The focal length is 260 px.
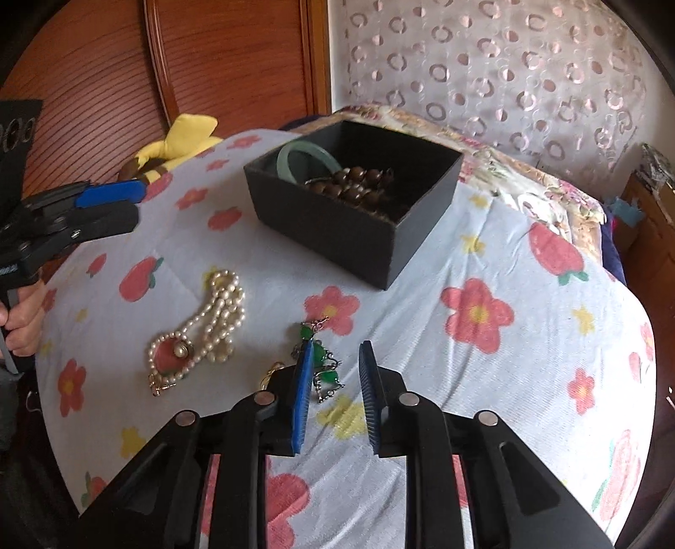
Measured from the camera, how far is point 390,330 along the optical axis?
0.499 feet

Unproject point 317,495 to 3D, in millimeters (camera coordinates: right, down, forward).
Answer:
(-9, 104, 97)

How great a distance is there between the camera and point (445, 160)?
7.33 inches

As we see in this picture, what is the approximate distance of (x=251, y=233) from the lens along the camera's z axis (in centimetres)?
20.9

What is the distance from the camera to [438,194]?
6.28 inches

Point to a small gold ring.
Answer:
[269,373]

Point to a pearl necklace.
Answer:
(203, 326)

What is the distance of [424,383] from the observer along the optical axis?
13.1 cm

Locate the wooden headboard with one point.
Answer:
(126, 63)

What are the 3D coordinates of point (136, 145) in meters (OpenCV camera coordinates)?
(-0.631, -0.441, 0.548)

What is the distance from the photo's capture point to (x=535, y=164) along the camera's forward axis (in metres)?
1.303

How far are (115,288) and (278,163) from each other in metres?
0.191

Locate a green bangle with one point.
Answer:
(304, 158)

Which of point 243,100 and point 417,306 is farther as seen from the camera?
point 243,100

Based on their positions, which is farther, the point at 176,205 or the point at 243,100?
the point at 243,100

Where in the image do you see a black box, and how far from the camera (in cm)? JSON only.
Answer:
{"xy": [337, 228], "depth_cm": 15.2}

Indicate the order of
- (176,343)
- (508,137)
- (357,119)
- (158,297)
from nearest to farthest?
1. (176,343)
2. (158,297)
3. (357,119)
4. (508,137)

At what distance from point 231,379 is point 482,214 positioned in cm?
25.2

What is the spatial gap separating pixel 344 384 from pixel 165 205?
28.6 cm

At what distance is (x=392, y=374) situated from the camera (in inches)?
3.66

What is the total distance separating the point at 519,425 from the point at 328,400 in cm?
11.6

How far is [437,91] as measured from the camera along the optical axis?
138.1cm
